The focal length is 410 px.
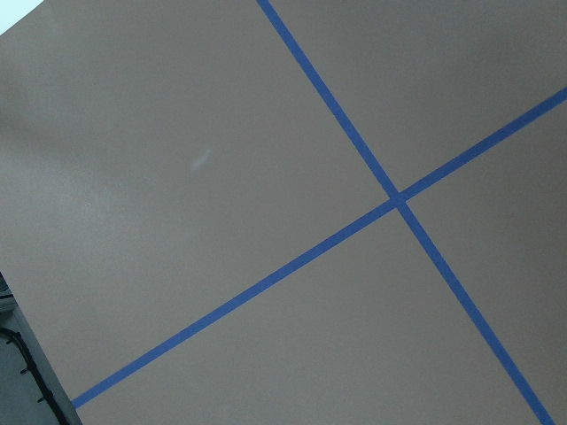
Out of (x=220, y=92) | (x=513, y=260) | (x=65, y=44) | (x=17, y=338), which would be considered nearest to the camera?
(x=513, y=260)

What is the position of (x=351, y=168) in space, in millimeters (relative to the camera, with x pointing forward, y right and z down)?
(402, 66, -45)

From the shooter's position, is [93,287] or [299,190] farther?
[93,287]

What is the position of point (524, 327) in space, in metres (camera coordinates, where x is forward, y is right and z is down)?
(0.375, 0.219, 0.102)

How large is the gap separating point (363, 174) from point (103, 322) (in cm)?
30.9

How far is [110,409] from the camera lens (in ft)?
1.40

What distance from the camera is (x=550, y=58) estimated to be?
37.9cm

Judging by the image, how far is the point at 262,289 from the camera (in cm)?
41.0

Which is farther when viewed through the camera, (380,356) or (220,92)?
(220,92)

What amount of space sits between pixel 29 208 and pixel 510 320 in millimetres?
502

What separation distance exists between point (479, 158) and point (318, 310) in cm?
20.9

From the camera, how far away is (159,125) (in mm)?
432

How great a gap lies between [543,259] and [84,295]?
0.45 metres

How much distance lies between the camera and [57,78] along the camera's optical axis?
0.45 metres

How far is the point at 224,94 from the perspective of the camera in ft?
1.39

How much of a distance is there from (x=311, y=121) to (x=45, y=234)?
0.31 meters

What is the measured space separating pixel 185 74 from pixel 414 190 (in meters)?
0.26

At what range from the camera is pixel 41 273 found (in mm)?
444

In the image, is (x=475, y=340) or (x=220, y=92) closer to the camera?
(x=475, y=340)

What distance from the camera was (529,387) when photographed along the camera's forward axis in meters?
0.37

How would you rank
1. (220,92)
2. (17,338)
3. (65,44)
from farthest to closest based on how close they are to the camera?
(17,338) > (65,44) > (220,92)

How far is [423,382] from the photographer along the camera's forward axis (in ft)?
1.26

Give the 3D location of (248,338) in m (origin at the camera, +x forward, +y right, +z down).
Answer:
(0.411, -0.035, 0.123)
